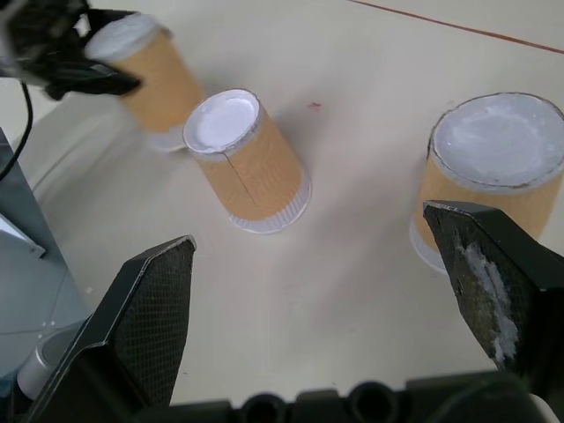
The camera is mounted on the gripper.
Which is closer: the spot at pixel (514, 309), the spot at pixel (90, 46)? The spot at pixel (514, 309), by the look of it.
